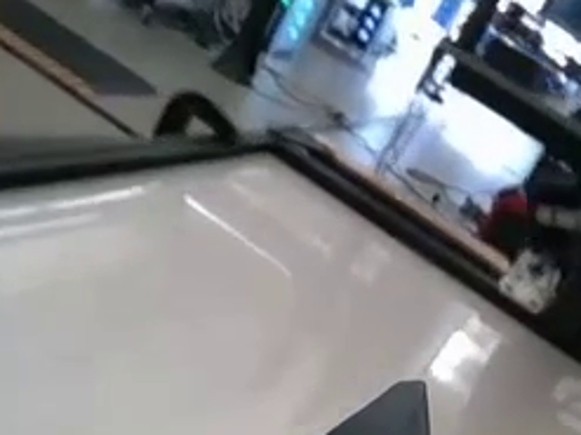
Please identify which of the spot at x=31, y=222 and the spot at x=469, y=45 is nearest the camera. spot at x=31, y=222
distance from camera to the spot at x=304, y=229? [meters] Leave out the unit. 0.710
between the spot at x=441, y=299 and the spot at x=191, y=337 which is further from camera spot at x=441, y=299
